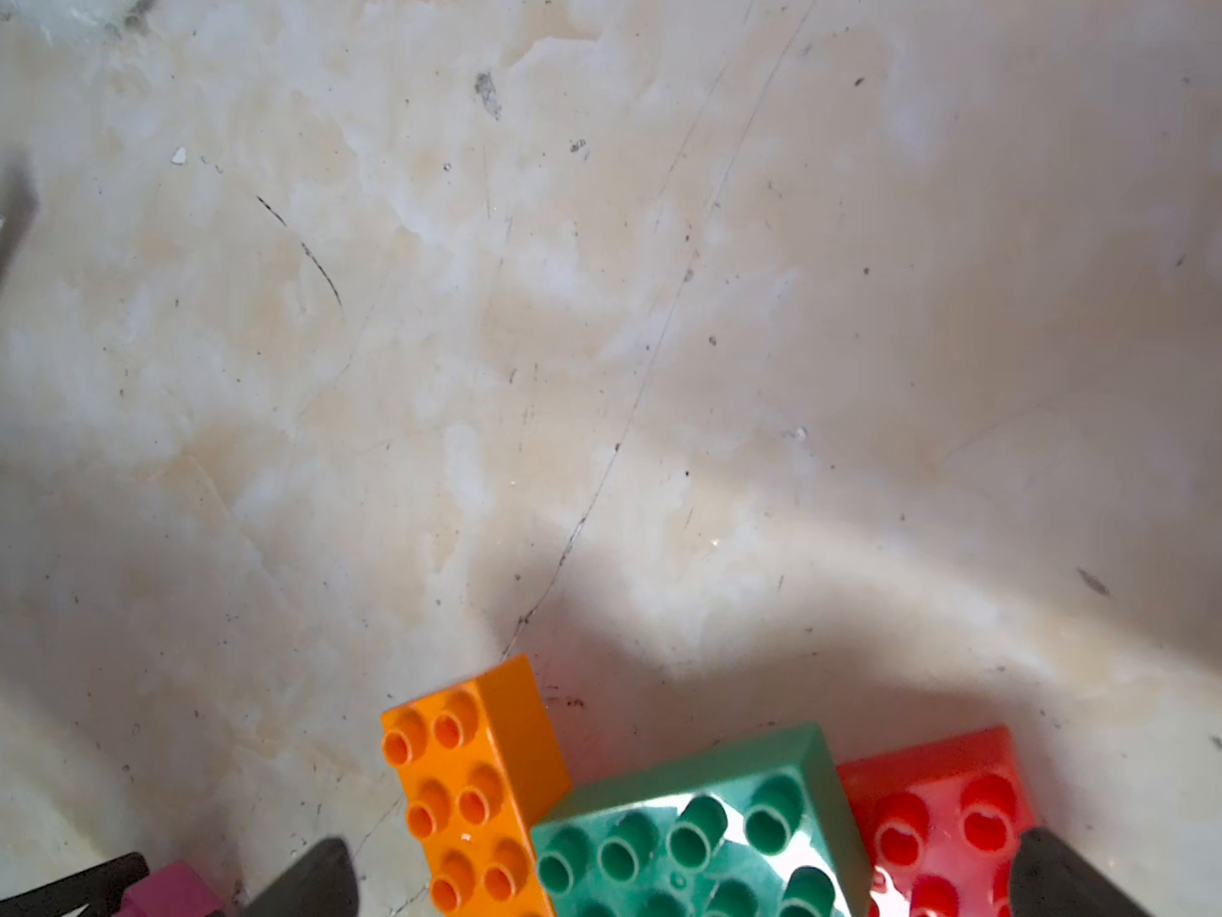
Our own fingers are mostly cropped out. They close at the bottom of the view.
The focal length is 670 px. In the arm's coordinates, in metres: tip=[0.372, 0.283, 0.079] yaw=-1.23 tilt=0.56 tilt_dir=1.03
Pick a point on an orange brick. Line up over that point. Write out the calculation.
Orange brick: pixel (475, 759)
Where the gripper would land: (739, 787)
Offset right in the picture ≈ -0.061 m
Offset up in the picture ≈ -0.005 m, ignoring height (the point only appears above the landing spot because of the viewpoint)
Picture right, in the arm's axes = (cos(yaw), sin(yaw)) = (cos(-1.23), sin(-1.23)) = (0.334, -0.942)
Picture up, in the arm's axes = (-sin(yaw), cos(yaw)) = (0.942, 0.334)
Move = offset right · picture right + offset up · picture up = -0.061 · (0.334, -0.942) + (-0.005) · (0.942, 0.334) = (-0.025, 0.056) m
New position = tip + move = (0.372, 0.283) + (-0.025, 0.056) = (0.347, 0.339) m
Distance to move = √((-0.025)² + 0.056²) = 0.061 m
Lined up before the move (within 0.02 m)? 0.061 ≥ 0.02, so no
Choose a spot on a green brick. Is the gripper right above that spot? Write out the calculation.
Green brick: pixel (701, 859)
Where the gripper would land: (739, 787)
Offset right in the picture ≈ -0.007 m
Offset up in the picture ≈ -0.013 m
Picture right, in the arm's axes = (cos(yaw), sin(yaw)) = (cos(-1.23), sin(-1.23)) = (0.334, -0.942)
Picture up, in the arm's axes = (-sin(yaw), cos(yaw)) = (0.942, 0.334)
Move = offset right · picture right + offset up · picture up = -0.007 · (0.334, -0.942) + (-0.013) · (0.942, 0.334) = (-0.015, 0.002) m
New position = tip + move = (0.372, 0.283) + (-0.015, 0.002) = (0.357, 0.285) m
Distance to move = √((-0.015)² + 0.002²) = 0.015 m
Lined up (within 0.02 m)? 0.015 < 0.02, so yes
